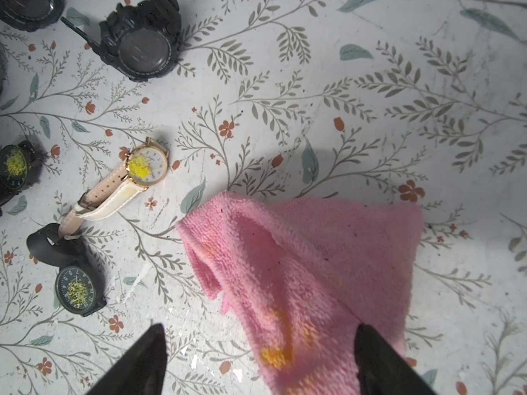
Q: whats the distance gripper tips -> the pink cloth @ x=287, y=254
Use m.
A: 0.050 m
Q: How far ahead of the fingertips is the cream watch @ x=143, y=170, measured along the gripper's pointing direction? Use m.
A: 0.123 m
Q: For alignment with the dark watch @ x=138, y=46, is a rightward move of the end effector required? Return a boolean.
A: False
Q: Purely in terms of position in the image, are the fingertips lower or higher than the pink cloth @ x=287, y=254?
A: Lower
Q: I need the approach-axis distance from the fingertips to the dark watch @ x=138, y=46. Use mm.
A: 151 mm
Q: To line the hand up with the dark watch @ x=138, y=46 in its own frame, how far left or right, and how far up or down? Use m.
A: Left: 0.094 m; up: 0.091 m
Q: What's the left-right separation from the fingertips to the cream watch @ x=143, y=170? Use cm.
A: Left: 9.5 cm
